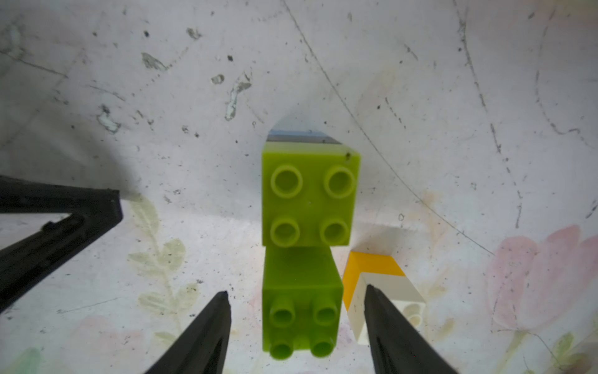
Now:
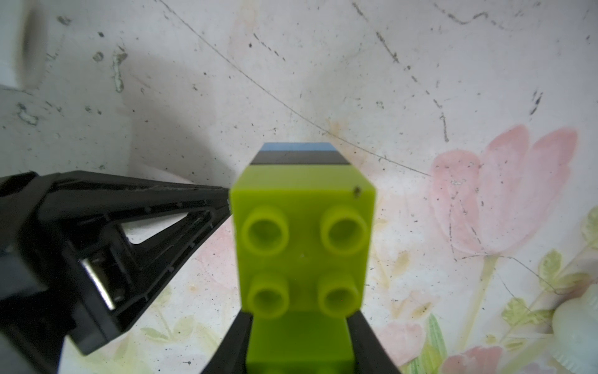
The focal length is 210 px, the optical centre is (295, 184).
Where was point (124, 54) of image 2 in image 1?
[248, 84]
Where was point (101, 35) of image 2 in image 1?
[230, 58]
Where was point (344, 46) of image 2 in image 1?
[460, 129]
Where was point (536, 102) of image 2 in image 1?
[593, 209]
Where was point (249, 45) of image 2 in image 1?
[378, 107]
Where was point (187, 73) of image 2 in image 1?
[307, 117]
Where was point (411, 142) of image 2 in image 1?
[488, 223]
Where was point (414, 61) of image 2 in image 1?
[512, 155]
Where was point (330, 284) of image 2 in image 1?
moved
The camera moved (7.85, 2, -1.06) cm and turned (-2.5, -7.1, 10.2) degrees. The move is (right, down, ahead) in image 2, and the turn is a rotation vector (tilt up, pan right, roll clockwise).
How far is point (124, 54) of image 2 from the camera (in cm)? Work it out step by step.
Same point in image 1: (248, 84)
Lens distortion: small, but non-square pixels can throw off triangulation
Depth ≈ 12.0 cm
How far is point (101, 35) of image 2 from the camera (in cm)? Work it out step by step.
Same point in image 1: (230, 58)
Lens distortion: small, but non-square pixels can throw off triangulation
Depth ≈ 11.7 cm
